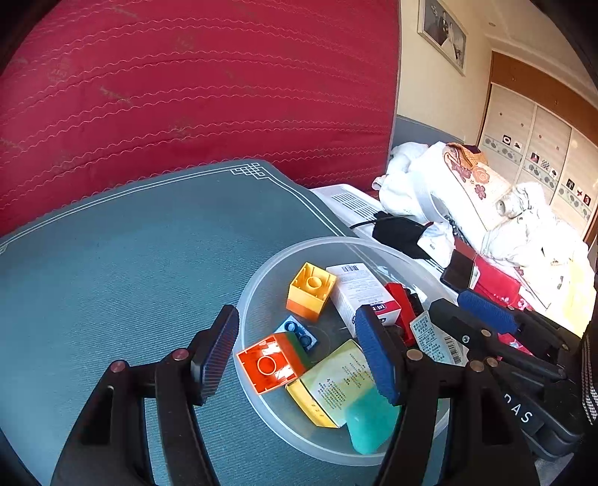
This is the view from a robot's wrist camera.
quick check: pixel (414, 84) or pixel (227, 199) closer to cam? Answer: Pixel (227, 199), by the look of it.
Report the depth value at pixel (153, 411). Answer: It's roughly 128 millimeters from the lens.
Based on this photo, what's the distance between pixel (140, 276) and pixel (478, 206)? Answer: My estimate is 1261 millimeters.
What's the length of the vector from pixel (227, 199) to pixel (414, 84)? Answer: approx 1672 millimeters
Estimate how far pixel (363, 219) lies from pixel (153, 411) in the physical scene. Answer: 603 millimeters
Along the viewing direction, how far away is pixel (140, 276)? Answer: Roughly 228 millimeters.
